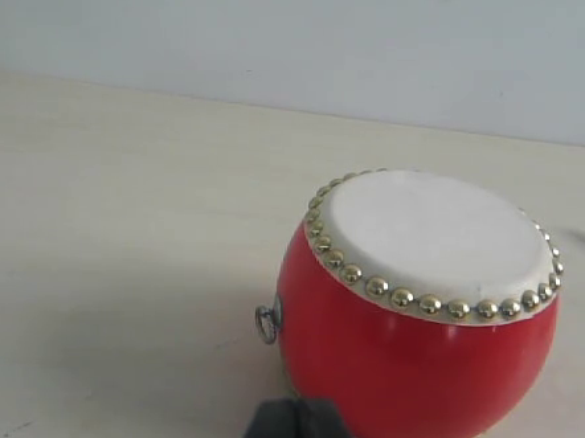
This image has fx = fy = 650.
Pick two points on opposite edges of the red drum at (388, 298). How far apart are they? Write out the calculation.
Real size ≈ 13.1 cm
Edge pixels: (287, 250), (539, 371)
Apparent size = √((539 - 287)² + (371 - 250)²) = 280 px
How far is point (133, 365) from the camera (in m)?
0.354
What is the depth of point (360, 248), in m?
0.285
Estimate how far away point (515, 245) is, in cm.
30.2
